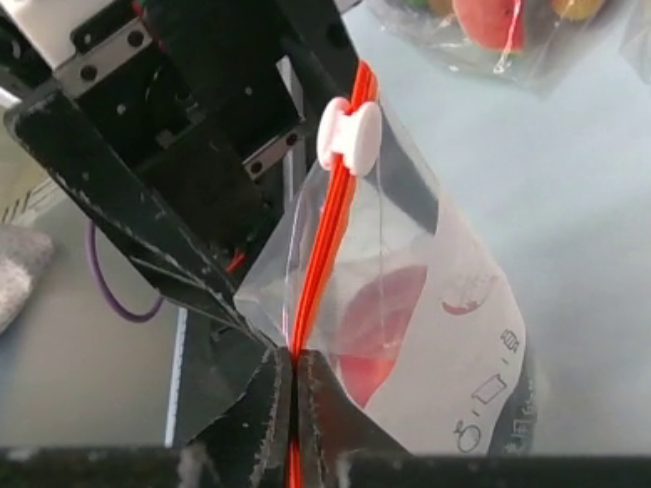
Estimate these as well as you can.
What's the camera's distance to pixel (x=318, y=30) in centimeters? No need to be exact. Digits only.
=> 23
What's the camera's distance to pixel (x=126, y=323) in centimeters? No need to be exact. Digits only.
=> 63
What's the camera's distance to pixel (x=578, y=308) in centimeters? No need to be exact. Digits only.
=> 35
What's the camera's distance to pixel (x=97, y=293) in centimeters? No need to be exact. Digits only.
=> 70
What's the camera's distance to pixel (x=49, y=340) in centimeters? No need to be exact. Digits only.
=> 71
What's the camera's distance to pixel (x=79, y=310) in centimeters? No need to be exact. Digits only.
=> 70
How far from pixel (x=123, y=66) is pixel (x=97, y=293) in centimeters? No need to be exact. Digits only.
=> 54
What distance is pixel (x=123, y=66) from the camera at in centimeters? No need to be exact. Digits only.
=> 20
